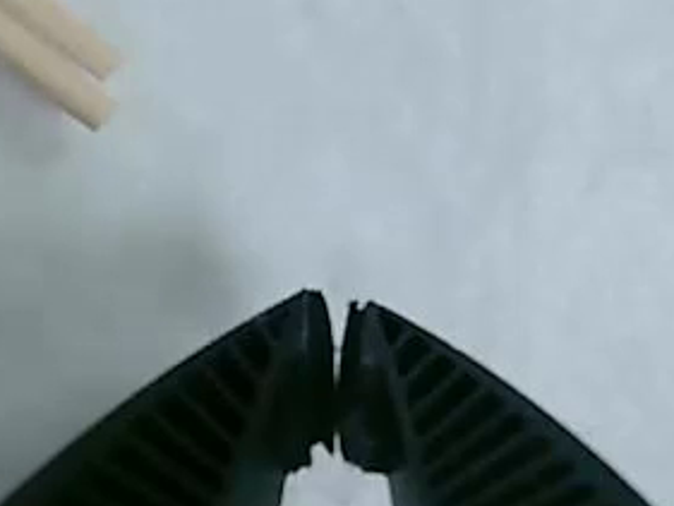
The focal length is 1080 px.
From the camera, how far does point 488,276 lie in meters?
0.18

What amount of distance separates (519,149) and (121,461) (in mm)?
96

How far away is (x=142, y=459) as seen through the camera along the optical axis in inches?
4.32

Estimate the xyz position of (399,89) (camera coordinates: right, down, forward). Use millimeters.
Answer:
(10, -27, 176)

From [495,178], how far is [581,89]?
0.02 metres

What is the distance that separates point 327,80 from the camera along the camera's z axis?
173mm

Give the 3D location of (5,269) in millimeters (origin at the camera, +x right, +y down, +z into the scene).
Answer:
(-47, 2, 159)

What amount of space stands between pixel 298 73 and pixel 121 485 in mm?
84

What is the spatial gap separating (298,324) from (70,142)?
0.171 feet

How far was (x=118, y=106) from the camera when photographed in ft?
0.54

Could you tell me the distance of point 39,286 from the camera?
160 millimetres

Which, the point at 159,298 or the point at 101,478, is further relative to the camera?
the point at 159,298

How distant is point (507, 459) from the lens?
0.351 ft

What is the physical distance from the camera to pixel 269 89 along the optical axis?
0.559 feet

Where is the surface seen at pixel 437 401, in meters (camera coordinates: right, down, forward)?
(0.011, 0.016, 0.117)

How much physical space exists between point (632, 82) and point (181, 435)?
112mm

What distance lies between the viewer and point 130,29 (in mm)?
165

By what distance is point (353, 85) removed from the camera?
17.4cm

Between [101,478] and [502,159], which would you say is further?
[502,159]

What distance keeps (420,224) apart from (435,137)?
1.5 centimetres
